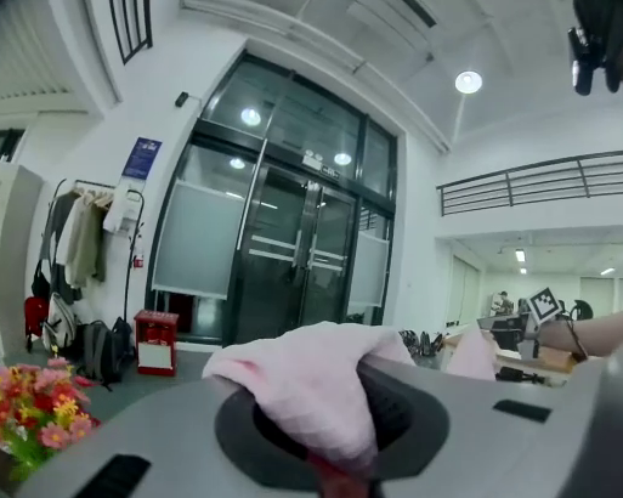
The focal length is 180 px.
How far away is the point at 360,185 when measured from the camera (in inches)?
115.51

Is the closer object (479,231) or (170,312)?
(170,312)

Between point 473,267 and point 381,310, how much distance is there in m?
4.768

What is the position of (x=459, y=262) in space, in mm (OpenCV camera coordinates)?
(4348, 364, 4462)

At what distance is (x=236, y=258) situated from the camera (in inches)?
80.78

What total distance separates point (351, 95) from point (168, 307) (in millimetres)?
4448

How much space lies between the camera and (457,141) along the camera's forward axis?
11.432ft

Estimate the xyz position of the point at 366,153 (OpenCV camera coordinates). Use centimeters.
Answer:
(99.6, -179.3, 314.9)

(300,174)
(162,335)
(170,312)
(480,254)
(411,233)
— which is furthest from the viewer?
(480,254)

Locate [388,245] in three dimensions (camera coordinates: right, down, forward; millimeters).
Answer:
(1442, -67, 3299)

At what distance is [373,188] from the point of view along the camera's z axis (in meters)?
3.295

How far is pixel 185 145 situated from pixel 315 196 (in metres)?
1.814

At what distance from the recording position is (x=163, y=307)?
174.7cm

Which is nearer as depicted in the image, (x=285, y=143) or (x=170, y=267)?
(x=170, y=267)

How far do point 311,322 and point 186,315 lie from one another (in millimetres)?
1623

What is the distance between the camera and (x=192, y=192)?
6.378 ft

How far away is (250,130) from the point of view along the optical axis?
2.310m

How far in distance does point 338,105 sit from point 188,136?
2731 millimetres

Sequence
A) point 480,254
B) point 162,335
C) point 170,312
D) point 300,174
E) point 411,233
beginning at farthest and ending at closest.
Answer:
point 480,254 → point 411,233 → point 300,174 → point 170,312 → point 162,335

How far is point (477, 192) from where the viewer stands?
2942mm

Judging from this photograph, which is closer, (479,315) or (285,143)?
(285,143)

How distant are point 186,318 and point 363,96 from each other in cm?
455.6

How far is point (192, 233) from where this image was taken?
193.2 cm
